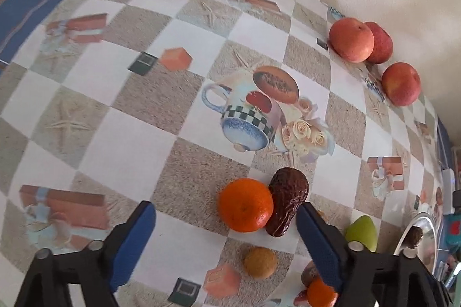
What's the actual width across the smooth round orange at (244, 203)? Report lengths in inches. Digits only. 1.6
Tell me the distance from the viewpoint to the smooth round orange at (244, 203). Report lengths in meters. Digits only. 0.135
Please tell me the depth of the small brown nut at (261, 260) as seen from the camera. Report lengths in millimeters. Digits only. 136
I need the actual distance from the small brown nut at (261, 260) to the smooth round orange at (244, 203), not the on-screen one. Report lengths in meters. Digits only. 0.049
